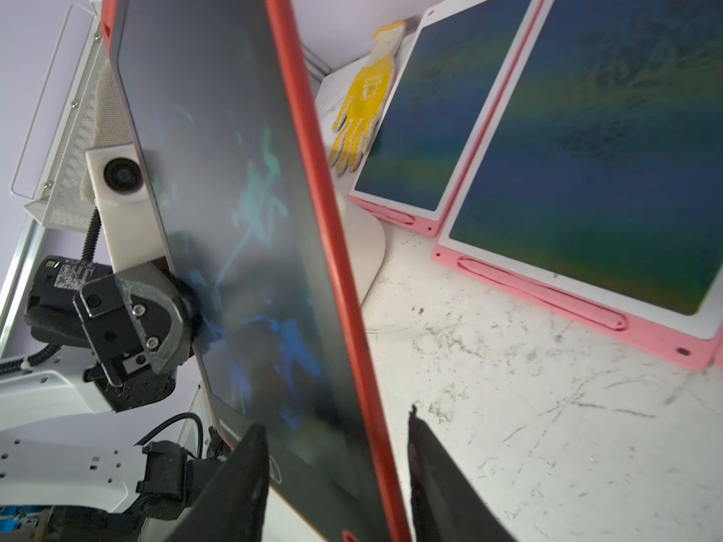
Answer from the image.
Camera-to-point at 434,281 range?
approximately 0.313 metres
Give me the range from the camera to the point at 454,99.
approximately 0.357 metres
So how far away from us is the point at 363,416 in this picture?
approximately 0.074 metres
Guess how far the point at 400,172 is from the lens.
approximately 0.393 metres
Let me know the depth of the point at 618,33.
approximately 0.247 metres
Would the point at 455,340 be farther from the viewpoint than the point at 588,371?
yes
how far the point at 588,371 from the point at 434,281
approximately 0.136 metres
